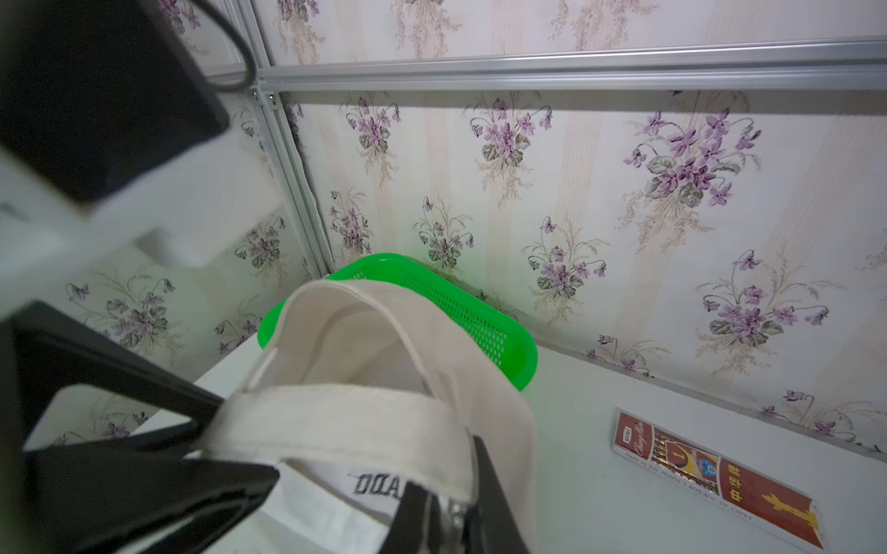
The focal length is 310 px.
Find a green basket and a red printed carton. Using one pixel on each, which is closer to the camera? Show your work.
Green basket: pixel (503, 339), depth: about 44.9 cm
Red printed carton: pixel (731, 485), depth: about 34.3 cm
Compare the depths: 34.3 < 44.9
Closer: red printed carton
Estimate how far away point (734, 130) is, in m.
0.32
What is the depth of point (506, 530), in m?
0.06
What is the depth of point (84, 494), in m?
0.06
